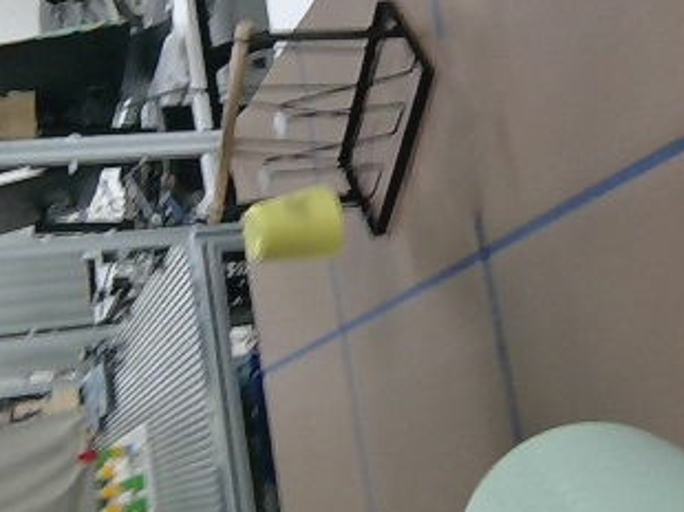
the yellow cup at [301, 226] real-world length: 4.1 in.
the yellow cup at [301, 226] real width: 2.5 in.
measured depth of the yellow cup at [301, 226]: 40.7 in.
